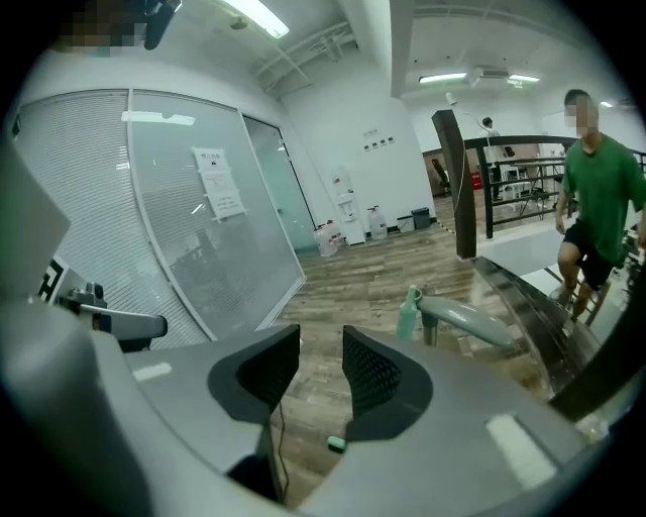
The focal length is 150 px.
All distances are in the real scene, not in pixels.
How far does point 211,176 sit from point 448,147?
1981 millimetres

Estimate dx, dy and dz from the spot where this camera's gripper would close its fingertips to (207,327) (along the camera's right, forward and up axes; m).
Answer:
(-0.798, 0.750, -0.467)

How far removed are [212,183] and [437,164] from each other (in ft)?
16.466

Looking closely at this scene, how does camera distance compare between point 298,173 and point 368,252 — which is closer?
point 368,252

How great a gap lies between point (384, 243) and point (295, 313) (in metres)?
1.588

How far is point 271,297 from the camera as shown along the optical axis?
1485mm

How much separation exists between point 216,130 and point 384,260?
90.29 inches

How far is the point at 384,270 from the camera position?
1533 millimetres

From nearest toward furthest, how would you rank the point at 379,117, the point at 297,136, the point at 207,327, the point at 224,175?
the point at 207,327, the point at 224,175, the point at 379,117, the point at 297,136

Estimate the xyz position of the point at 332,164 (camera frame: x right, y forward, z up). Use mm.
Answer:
(178, 2379, 1534)

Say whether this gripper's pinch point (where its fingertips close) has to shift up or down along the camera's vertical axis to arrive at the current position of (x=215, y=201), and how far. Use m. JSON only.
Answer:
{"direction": "up", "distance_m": 0.488}

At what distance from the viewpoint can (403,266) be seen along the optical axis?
1461 millimetres

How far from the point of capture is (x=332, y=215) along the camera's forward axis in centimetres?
271.5

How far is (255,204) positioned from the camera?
1486 millimetres

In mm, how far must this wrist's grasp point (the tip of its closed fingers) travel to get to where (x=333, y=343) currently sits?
986

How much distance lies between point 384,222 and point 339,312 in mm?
1744

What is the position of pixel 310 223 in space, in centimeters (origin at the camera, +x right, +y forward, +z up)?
(-20.9, 266.0, 53.4)

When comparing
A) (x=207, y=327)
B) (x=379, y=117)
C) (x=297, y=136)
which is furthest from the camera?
(x=297, y=136)

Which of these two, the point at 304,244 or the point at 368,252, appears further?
the point at 304,244

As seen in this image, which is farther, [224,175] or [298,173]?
[298,173]

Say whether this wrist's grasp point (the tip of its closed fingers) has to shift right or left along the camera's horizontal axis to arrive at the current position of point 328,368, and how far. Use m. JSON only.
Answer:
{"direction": "right", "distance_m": 0.044}

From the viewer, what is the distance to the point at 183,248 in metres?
0.825

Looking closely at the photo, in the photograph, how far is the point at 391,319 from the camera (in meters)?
0.933

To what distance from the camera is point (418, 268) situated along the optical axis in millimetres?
1323

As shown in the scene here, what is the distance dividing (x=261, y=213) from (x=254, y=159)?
68.7cm

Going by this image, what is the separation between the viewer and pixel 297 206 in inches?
99.67

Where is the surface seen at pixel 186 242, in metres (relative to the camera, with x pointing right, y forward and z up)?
(-0.945, 0.849, 0.075)
